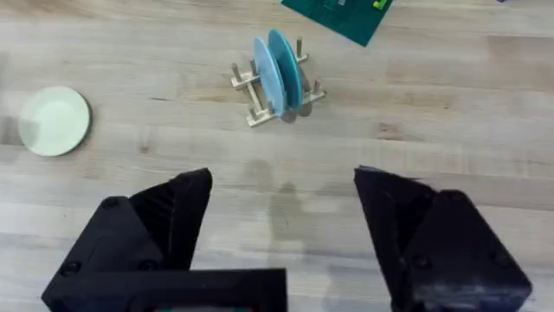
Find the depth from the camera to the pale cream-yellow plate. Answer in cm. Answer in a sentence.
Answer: The camera sees the pale cream-yellow plate at a depth of 51.1cm.
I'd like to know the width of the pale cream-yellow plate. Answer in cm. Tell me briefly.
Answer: The pale cream-yellow plate has a width of 12.6cm.
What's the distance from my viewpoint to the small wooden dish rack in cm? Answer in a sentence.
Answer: The camera depth at the small wooden dish rack is 50.3cm.
